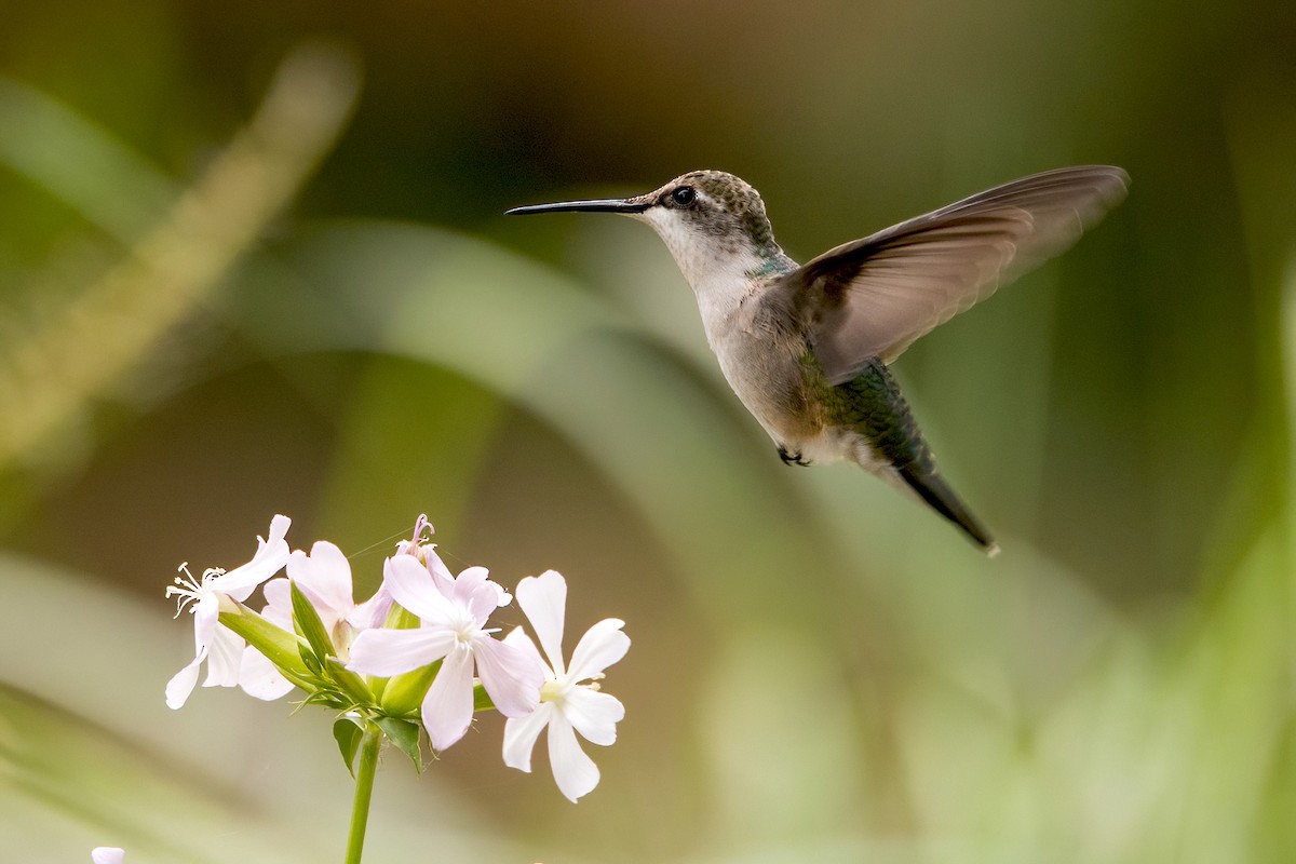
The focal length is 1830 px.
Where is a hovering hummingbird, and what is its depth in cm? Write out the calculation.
Position in the image: (855, 306)
Opposite edges: (508, 213), (1120, 197)
Apparent span = sqrt((1120 - 508)**2 + (213 - 197)**2) = 612 px
Actual span ~ 9.5 cm
Depth = focal length * actual span / apparent span = 1830 * 9.5 / 612 = 28.4 cm
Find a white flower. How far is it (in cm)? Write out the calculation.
Position in the image: (564, 689)
Opposite edges: (556, 572), (569, 798)
Apparent span = sqrt((569 - 556)**2 + (798 - 572)**2) = 226 px
Actual span ~ 2.9 cm
Depth = focal length * actual span / apparent span = 1830 * 2.9 / 226 = 23.5 cm
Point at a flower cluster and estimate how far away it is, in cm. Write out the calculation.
Position in the image: (403, 651)
Opposite edges: (170, 593), (621, 706)
Apparent span = sqrt((621 - 170)**2 + (706 - 593)**2) = 465 px
Actual span ~ 5.6 cm
Depth = focal length * actual span / apparent span = 1830 * 5.6 / 465 = 22.0 cm
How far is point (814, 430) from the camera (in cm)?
29.9
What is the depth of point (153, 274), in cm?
33.9
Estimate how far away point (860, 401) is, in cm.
30.5
